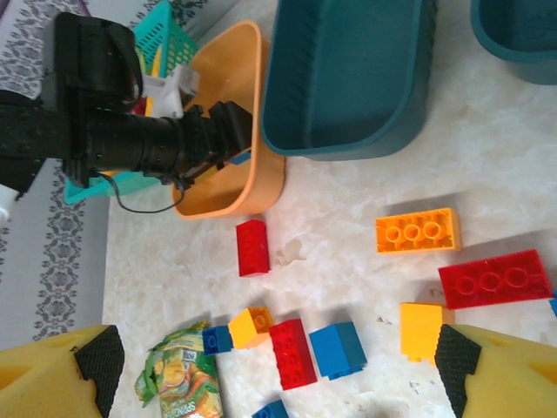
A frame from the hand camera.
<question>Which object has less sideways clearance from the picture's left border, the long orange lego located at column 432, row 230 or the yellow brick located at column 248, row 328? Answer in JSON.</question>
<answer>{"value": "the yellow brick"}</answer>
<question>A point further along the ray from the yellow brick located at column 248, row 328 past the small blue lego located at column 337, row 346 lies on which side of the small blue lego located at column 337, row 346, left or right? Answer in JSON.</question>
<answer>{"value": "right"}</answer>
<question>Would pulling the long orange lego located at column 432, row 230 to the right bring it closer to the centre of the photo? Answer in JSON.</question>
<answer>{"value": "no"}</answer>
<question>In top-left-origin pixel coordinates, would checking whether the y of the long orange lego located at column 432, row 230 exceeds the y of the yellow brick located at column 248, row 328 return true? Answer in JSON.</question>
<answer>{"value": "no"}</answer>
